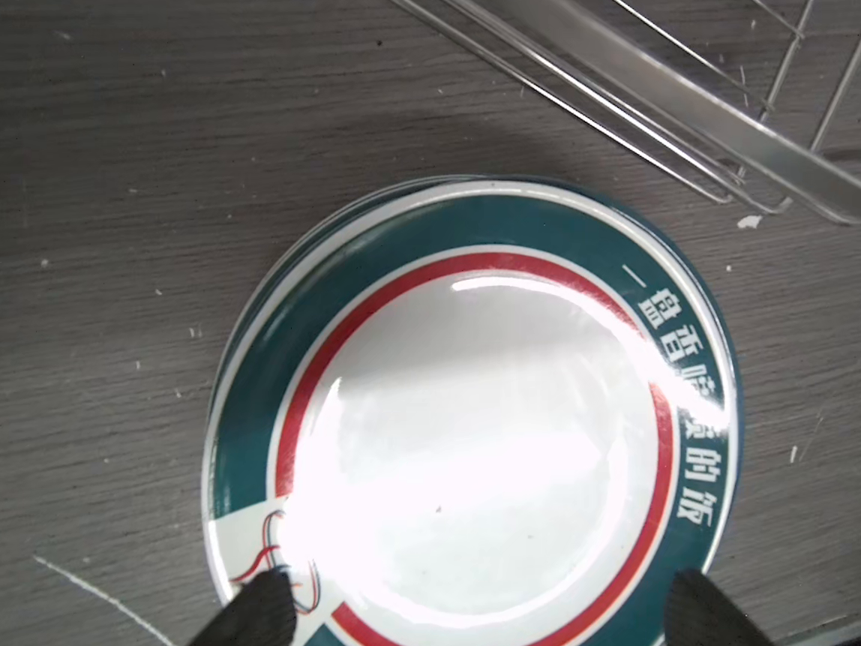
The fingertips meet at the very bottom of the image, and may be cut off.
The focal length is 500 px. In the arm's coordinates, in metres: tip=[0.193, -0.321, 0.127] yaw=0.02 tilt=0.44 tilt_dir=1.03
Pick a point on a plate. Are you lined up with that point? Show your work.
Plate: at (472, 445)
Spot straight below the gripper: (409, 448)
Gap right in the picture: about 0.022 m
Gap up in the picture: about -0.001 m
Picture right, in the arm's axes = (cos(yaw), sin(yaw)) = (cos(0.02), sin(0.02)) = (1.000, 0.020)
Picture up, in the arm's axes = (-sin(yaw), cos(yaw)) = (-0.020, 1.000)
Move = gap right * picture right + gap up * picture up = 0.022 * (1.000, 0.020) + (-0.001) * (-0.020, 1.000) = (0.022, -0.001) m
Goal = tip + move = (0.193, -0.321) + (0.022, -0.001) = (0.215, -0.322) m
Distance to move = sqrt(0.022^2 + (-0.001)^2) = 0.022 m
Lined up (within 0.02 m)? 0.022 >= 0.02, so no
